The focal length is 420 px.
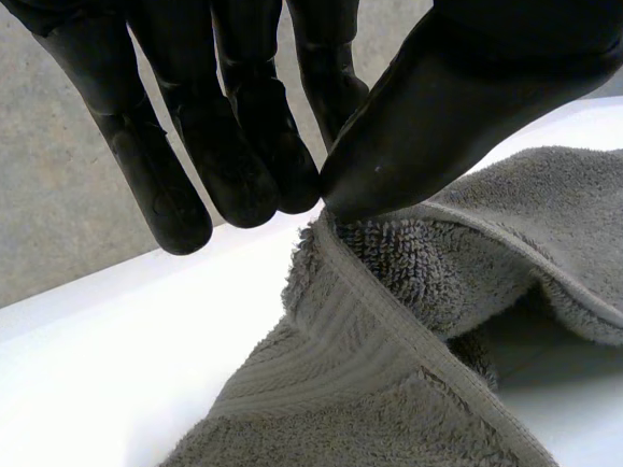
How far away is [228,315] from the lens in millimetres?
351

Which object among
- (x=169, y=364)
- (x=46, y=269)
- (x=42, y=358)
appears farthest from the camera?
(x=46, y=269)

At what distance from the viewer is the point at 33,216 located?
57.2cm

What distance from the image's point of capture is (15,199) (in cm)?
56.0

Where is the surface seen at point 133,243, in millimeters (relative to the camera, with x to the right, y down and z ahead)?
(-268, 16, 633)

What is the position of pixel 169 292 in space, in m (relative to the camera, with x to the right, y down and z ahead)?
(-0.151, 0.063, 0.446)

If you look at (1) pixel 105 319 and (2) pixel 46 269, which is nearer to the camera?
(1) pixel 105 319

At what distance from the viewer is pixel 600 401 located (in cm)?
17.8

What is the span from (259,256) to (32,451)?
28.1 cm

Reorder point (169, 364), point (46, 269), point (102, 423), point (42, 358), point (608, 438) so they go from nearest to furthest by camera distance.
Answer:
1. point (608, 438)
2. point (102, 423)
3. point (169, 364)
4. point (42, 358)
5. point (46, 269)

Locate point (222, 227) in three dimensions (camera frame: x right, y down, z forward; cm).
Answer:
(-14.0, -0.9, 66.0)

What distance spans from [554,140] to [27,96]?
0.743m

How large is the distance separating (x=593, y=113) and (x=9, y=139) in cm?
91.1

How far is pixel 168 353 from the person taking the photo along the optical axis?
314 mm

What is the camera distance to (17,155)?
552 mm

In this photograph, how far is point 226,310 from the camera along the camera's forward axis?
362 millimetres

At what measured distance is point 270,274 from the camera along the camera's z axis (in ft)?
1.365

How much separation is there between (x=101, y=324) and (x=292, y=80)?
1.559 ft

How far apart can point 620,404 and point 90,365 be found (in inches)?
13.44

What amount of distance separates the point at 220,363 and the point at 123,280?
0.315 m

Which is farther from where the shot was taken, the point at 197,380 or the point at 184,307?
the point at 184,307

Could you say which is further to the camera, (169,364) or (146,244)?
(146,244)

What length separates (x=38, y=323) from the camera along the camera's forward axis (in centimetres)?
46.1
